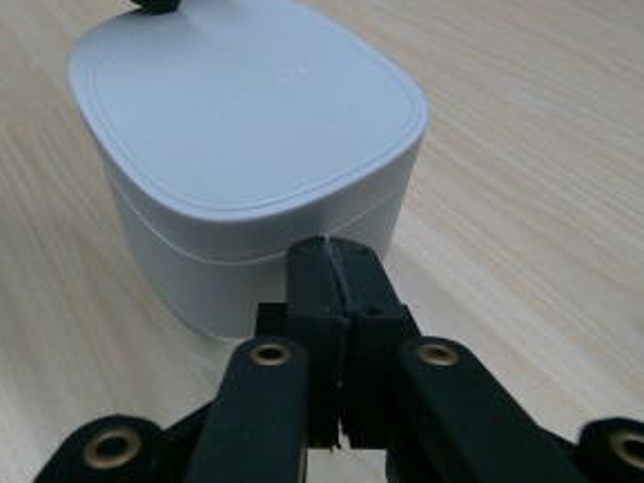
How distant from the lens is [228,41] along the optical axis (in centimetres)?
12.7

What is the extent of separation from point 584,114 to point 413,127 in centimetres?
25.6

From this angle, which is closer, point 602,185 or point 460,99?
point 602,185

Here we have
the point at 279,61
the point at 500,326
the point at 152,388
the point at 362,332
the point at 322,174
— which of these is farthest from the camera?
the point at 500,326

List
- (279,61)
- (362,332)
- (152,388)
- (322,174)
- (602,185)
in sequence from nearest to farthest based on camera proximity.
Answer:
1. (362,332)
2. (322,174)
3. (279,61)
4. (152,388)
5. (602,185)

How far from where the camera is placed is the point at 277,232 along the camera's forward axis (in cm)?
8.5

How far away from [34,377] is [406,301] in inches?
6.19

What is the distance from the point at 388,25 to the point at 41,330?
311mm

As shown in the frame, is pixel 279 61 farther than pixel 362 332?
Yes

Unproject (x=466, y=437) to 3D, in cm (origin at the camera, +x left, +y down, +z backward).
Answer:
(-1.6, 2.2, -5.5)

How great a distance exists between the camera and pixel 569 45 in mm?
367

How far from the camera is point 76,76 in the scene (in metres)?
0.11

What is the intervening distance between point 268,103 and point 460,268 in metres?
0.15

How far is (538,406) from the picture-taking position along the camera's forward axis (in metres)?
0.20

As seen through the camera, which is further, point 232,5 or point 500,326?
point 500,326

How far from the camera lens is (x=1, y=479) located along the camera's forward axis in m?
0.16

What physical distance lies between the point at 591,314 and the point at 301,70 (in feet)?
0.59

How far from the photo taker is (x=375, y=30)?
0.36 m

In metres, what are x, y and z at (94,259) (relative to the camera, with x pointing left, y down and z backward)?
(0.105, 0.008, -0.216)

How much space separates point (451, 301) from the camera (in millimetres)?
221

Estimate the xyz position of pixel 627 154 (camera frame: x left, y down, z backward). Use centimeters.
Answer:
(-17.7, -5.0, -29.5)

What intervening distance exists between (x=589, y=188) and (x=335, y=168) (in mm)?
224

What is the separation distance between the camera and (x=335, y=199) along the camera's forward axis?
3.84 inches
